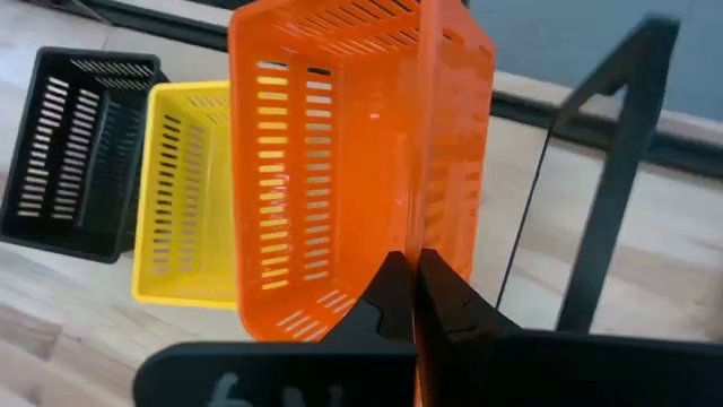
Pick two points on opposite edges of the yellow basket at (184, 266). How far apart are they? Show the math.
True span ≈ 15.5 cm
Edge pixels: (184, 84), (184, 305)
Span in pixels = 305 − 84 = 221 px
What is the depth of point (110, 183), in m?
0.339
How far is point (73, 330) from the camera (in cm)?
38.8
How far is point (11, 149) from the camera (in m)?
0.432
